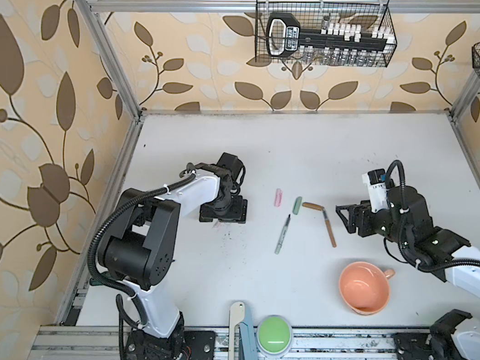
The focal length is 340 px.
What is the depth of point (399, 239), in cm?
63.8
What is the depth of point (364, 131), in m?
1.191
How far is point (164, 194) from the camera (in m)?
0.545
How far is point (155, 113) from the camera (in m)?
1.247
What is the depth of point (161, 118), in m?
1.223
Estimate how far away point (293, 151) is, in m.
1.110
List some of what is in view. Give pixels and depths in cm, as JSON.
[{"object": "peach ceramic mug", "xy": [363, 287], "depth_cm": 83.5}]
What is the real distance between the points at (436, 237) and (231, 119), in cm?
79.3
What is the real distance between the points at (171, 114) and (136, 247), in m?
0.793
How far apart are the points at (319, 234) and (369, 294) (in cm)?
19.2
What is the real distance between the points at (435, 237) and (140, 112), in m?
1.067
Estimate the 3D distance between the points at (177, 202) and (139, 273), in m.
0.115
